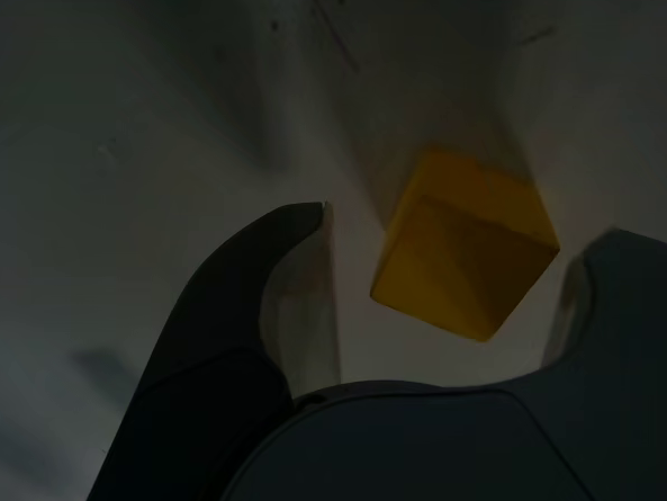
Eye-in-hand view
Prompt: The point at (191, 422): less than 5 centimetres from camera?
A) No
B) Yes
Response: A

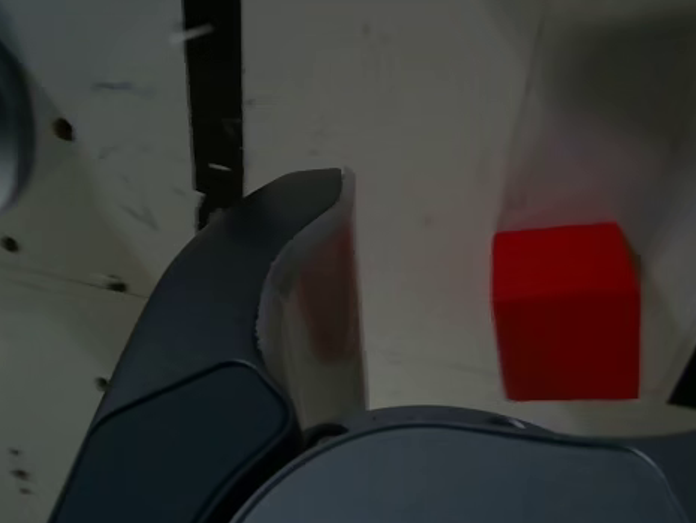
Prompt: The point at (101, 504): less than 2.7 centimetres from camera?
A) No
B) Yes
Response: A

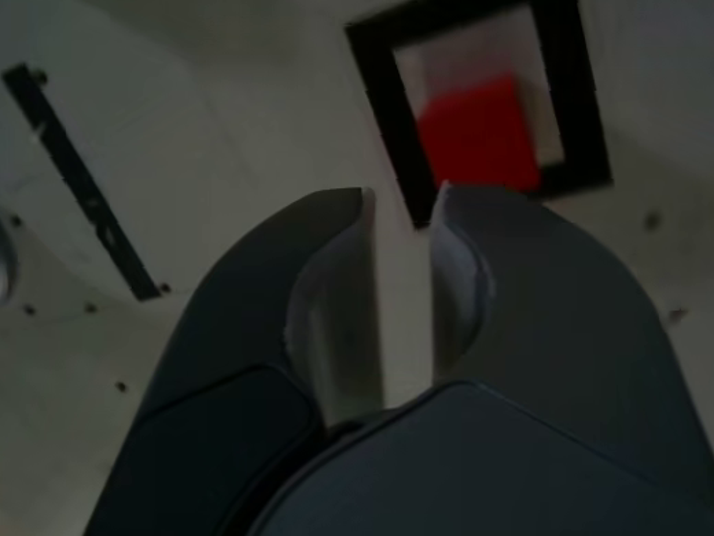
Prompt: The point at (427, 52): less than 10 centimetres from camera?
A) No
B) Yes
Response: A

